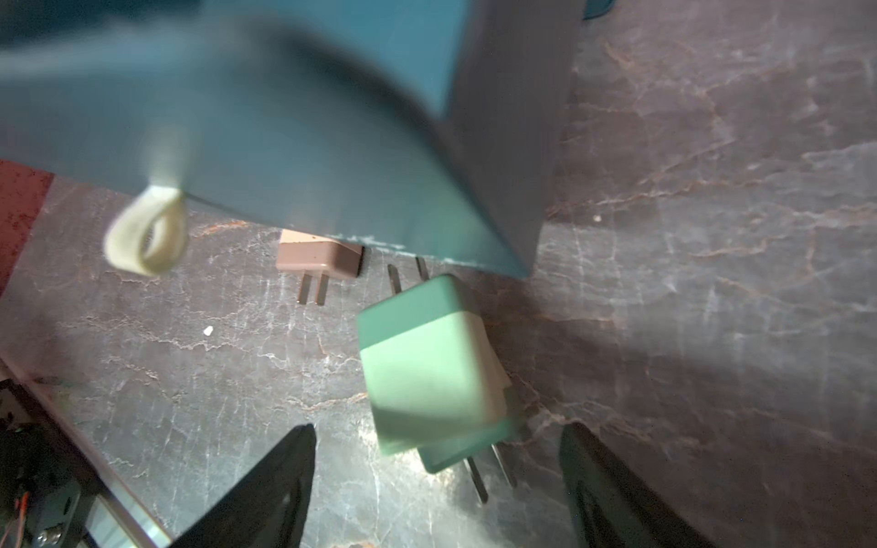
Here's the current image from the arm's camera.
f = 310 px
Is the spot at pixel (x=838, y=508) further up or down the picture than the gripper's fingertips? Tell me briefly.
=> The spot at pixel (x=838, y=508) is further down in the picture.
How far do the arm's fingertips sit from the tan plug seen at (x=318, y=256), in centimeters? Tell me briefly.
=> 10.4 cm in a straight line.
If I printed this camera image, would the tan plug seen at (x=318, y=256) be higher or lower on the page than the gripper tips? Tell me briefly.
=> The tan plug seen at (x=318, y=256) is higher in the camera image.
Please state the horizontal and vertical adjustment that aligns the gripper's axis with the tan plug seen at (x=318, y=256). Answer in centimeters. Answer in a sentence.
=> It's 6.1 cm to the left and 2.2 cm up in the gripper's frame.
